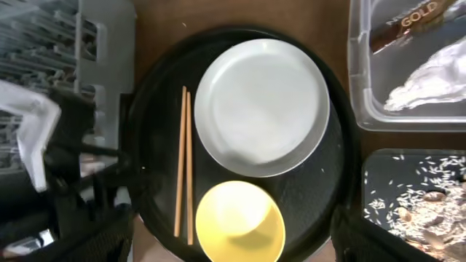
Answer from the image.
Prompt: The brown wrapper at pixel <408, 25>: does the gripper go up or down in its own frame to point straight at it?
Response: up

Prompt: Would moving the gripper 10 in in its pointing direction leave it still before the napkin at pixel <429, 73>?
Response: no

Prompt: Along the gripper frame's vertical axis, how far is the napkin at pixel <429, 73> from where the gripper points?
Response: up 1.0 in

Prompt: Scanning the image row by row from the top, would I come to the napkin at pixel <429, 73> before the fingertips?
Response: yes

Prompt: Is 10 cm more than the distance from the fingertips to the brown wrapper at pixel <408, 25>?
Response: no

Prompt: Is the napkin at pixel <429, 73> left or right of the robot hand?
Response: right

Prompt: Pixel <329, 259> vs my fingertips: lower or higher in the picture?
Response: lower

